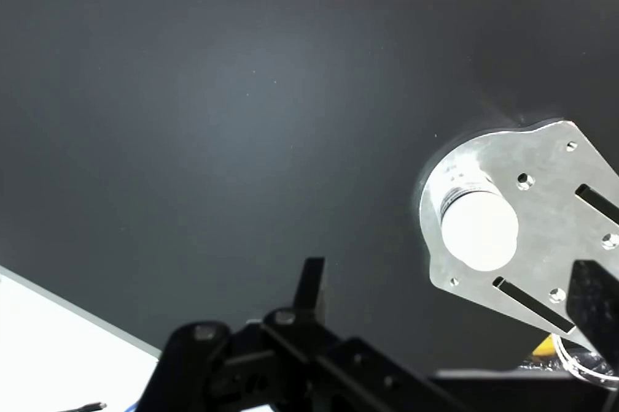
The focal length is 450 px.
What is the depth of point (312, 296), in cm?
12.8
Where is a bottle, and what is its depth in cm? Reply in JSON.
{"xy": [480, 231], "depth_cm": 32.6}
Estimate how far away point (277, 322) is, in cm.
11.3
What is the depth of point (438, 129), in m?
0.402
